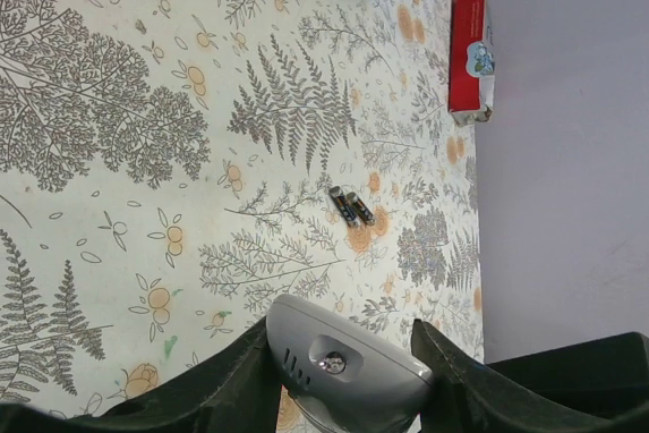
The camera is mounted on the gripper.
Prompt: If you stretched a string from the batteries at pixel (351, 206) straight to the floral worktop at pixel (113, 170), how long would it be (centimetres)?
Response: Approximately 21 cm.

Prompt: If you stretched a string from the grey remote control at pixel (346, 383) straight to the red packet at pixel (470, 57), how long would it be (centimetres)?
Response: Approximately 63 cm.

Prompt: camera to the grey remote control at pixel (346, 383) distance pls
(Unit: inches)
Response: Approximately 4 in.

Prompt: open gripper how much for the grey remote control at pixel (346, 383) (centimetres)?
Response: Approximately 4 cm.

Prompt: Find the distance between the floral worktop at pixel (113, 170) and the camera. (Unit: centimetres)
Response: Approximately 22 cm.

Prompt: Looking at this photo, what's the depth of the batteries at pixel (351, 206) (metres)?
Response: Approximately 0.39 m.

